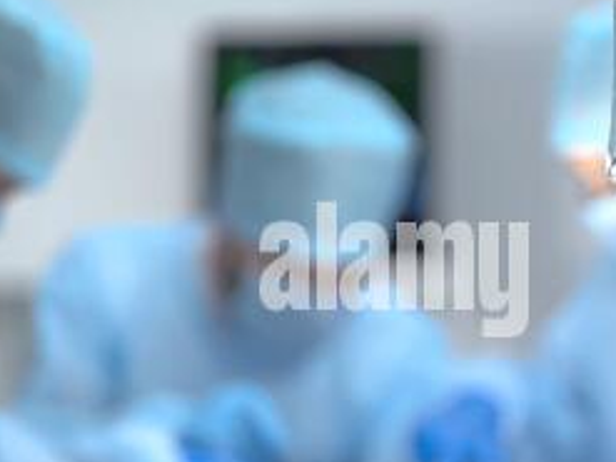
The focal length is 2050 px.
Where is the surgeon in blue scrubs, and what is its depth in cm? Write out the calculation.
Position in the image: (220, 320)
Edges: (205, 445), (345, 71)
Span in the image = √((345 − 205)² + (445 − 71)²) = 399 px
Actual span ≈ 51.5 cm
Distance from the camera = focal length × actual span / span in the image = 2050 × 51.5 / 399 = 264.6 cm
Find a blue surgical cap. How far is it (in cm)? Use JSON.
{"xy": [599, 78], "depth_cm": 200.2}
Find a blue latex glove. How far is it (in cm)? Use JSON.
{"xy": [462, 445], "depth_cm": 252.5}
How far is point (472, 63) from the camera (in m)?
3.418
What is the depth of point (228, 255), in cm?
265.7
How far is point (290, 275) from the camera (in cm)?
184.2
